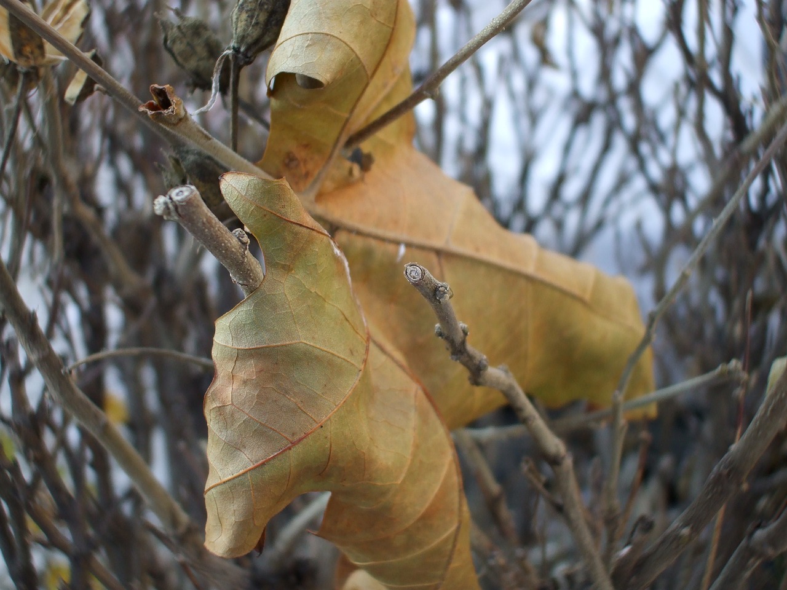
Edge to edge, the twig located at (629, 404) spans 0.4 cm.
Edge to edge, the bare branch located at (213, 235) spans 0.6 cm.
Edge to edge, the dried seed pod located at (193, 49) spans 1.2 cm.
